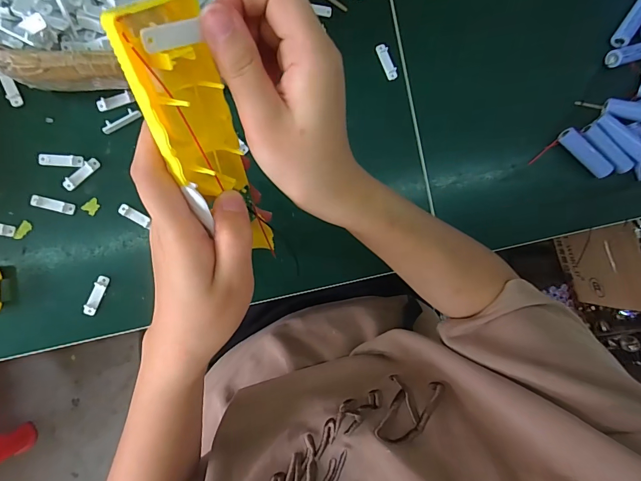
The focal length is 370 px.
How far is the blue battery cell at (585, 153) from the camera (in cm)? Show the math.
Opposite edges: (562, 131), (609, 175)
Physical size ≈ 7.0 cm
Size in pixels = sqrt((609 - 562)^2 + (175 - 131)^2) = 64 px
Distance = focal length * physical size / size in pixels = 370 * 7.0 / 64 = 40.5 cm
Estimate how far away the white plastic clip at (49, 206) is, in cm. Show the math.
Opposite edges: (30, 199), (75, 210)
Physical size ≈ 4.3 cm
Size in pixels = sqrt((75 - 30)^2 + (210 - 199)^2) = 46 px
Distance = focal length * physical size / size in pixels = 370 * 4.3 / 46 = 34.6 cm
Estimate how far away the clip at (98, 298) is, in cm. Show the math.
Opposite edges: (104, 275), (86, 315)
Physical size ≈ 4.0 cm
Size in pixels = sqrt((104 - 86)^2 + (315 - 275)^2) = 44 px
Distance = focal length * physical size / size in pixels = 370 * 4.0 / 44 = 33.6 cm
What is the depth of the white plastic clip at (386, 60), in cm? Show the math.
Opposite edges: (379, 44), (394, 80)
Physical size ≈ 4.0 cm
Size in pixels = sqrt((394 - 379)^2 + (80 - 44)^2) = 39 px
Distance = focal length * physical size / size in pixels = 370 * 4.0 / 39 = 37.9 cm
